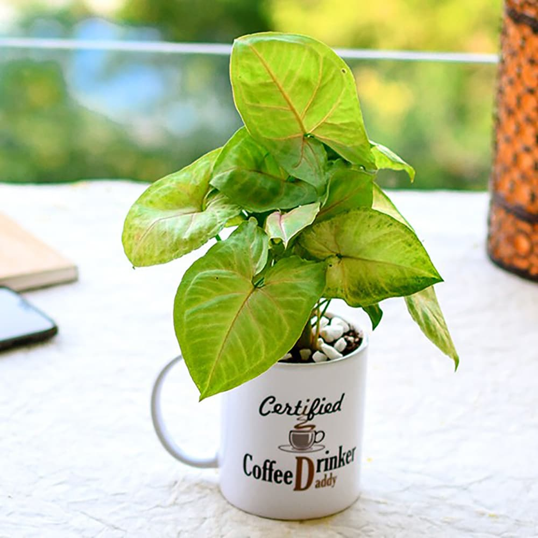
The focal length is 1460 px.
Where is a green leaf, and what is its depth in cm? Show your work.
Pixel: (241, 309)
Edges: (193, 379), (293, 256)
Span in the image = sqrt((293 - 193)^2 + (379 - 256)^2) = 159 px
Actual span ≈ 8.3 cm
Depth = focal length * actual span / span in the image = 1460 * 8.3 / 159 = 76.2 cm
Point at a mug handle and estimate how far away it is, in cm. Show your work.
Pixel: (163, 429)
Edges: (155, 380), (191, 466)
Span in the image = sqrt((191 - 155)^2 + (466 - 380)^2) = 93 px
Actual span ≈ 5.8 cm
Depth = focal length * actual span / span in the image = 1460 * 5.8 / 93 = 91.1 cm
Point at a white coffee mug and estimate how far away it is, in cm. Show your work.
Pixel: (288, 438)
Edges: (180, 460), (362, 413)
Span in the image = sqrt((362 - 180)^2 + (460 - 413)^2) = 188 px
Actual span ≈ 11.0 cm
Depth = focal length * actual span / span in the image = 1460 * 11.0 / 188 = 85.4 cm
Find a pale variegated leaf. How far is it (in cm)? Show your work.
Pixel: (368, 257)
Edges: (298, 236), (440, 278)
Span in the image = sqrt((440 - 298)^2 + (278 - 236)^2) = 148 px
Actual span ≈ 7.9 cm
Depth = focal length * actual span / span in the image = 1460 * 7.9 / 148 = 77.9 cm
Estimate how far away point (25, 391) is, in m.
1.059
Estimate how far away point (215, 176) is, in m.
0.807
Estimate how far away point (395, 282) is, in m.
0.774
